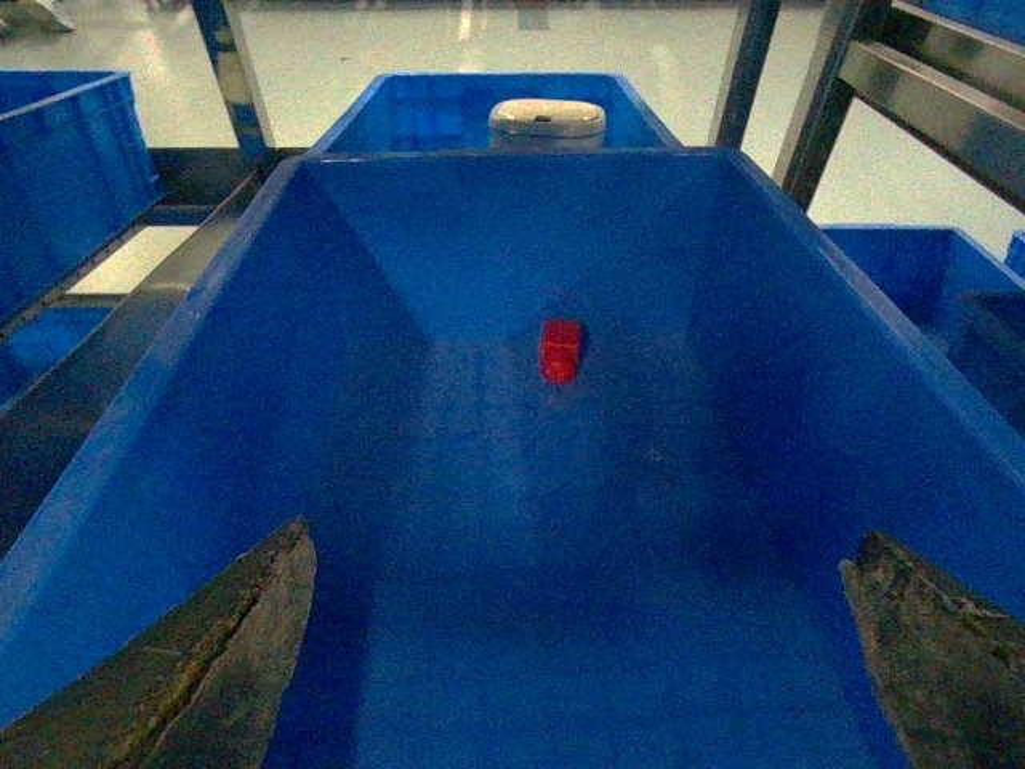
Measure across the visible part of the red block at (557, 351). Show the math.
Real span: about 3.5 cm
Edge pixels: (540, 351), (582, 351)
Apparent span = 582 - 540 = 42 px
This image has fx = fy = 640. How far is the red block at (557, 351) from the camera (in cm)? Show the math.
Depth = focal length * real span / apparent span = 640 * 3.5 / 42 = 53.3 cm
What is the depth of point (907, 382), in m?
0.287
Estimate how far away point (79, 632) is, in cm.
20.7
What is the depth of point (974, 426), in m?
0.251
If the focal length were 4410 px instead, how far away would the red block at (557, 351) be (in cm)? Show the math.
Depth = focal length * real span / apparent span = 4410 * 3.5 / 42 = 367.5 cm
